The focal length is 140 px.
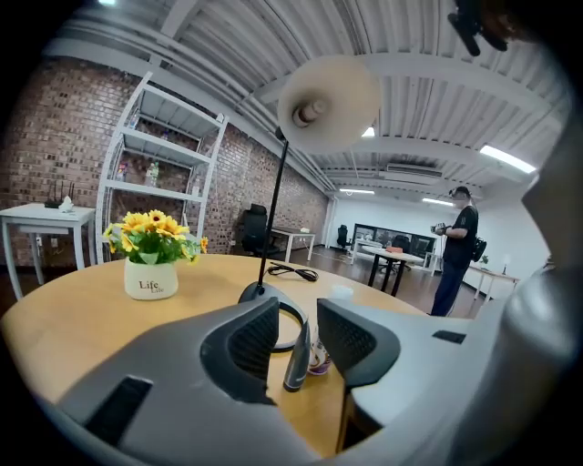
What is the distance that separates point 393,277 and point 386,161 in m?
3.086

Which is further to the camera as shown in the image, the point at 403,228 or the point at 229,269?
the point at 403,228

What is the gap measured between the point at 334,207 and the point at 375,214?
5.453 feet

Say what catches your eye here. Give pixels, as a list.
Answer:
- person (456, 248)
- small bottle (319, 358)
- tube (297, 356)

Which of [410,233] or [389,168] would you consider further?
[410,233]

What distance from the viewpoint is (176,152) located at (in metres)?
0.968

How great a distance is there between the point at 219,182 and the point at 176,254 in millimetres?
2140

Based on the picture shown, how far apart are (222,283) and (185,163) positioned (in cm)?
184.0

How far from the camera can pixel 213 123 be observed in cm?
112.8

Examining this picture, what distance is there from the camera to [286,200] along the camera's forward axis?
3.571 metres

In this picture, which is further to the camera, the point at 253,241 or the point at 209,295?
the point at 253,241

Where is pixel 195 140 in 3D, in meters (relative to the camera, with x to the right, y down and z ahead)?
(-1.389, -1.234, 1.485)

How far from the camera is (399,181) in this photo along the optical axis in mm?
3462

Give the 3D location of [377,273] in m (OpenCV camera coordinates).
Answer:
(2.243, 1.225, 3.283)

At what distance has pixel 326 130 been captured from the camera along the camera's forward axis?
206 millimetres

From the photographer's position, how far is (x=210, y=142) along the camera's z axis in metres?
1.693

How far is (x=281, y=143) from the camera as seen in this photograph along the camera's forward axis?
273.2cm

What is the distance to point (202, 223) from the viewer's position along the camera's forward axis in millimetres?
1311
